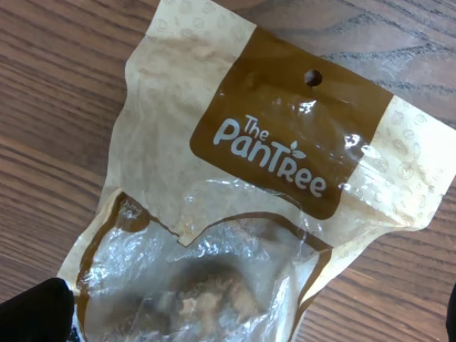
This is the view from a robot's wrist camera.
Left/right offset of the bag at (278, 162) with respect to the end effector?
0.01 m to the right
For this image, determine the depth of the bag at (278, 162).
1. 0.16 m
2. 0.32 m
1
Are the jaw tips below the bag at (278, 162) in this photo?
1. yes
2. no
1
